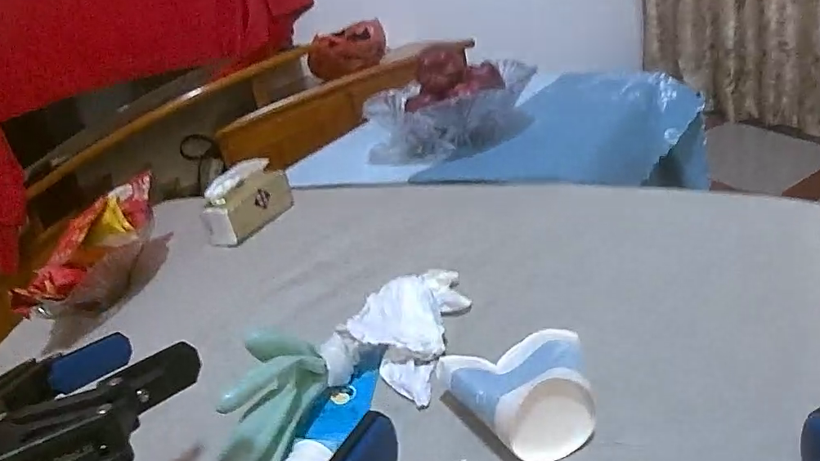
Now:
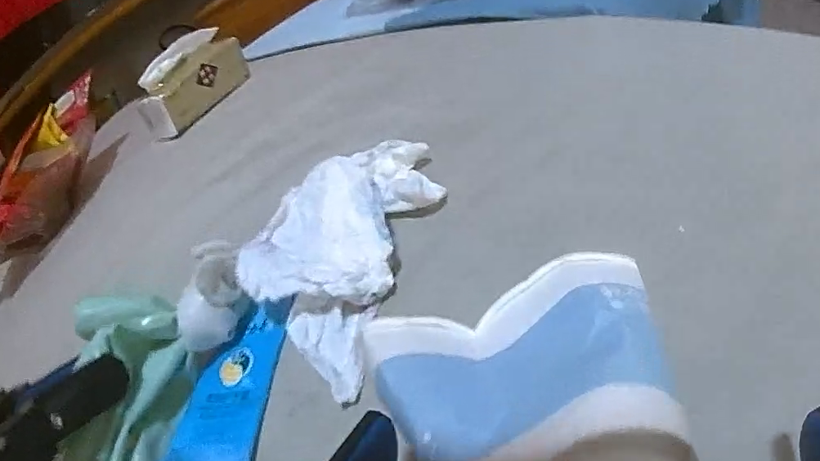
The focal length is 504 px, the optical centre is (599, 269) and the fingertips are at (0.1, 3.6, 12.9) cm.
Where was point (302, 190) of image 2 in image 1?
[379, 295]
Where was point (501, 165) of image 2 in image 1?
[503, 287]
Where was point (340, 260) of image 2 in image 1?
[414, 334]
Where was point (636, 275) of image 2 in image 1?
[577, 340]
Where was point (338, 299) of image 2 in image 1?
[412, 356]
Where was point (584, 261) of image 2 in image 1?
[551, 332]
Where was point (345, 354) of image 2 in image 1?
[419, 383]
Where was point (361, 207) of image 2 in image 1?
[425, 306]
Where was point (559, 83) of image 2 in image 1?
[538, 235]
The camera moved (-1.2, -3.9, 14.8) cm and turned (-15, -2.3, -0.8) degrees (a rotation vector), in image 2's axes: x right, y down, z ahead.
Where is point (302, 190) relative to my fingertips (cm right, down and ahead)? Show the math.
In image 1: (379, 295)
Lens distortion: too large to triangulate
Estimated depth: about 19.1 cm
Right of the camera: about -13.0 cm
Down from the camera: about -3.5 cm
From the fingertips = (right, down, depth) - fingertips = (-13.0, -3.5, 19.1) - (0.1, 3.6, 12.9) = (-13.1, -7.1, 6.2) cm
Would closing now pinch that exact spot? no
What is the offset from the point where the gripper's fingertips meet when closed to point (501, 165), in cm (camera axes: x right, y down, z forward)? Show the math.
In image 1: (503, 287)
Lens distortion: too large to triangulate
Estimated depth: about 22.3 cm
Right of the camera: about -4.5 cm
Down from the camera: about -4.7 cm
From the fingertips = (right, down, depth) - fingertips = (-4.5, -4.7, 22.3) - (0.1, 3.6, 12.9) = (-4.6, -8.3, 9.4) cm
Would closing now pinch that exact spot? no
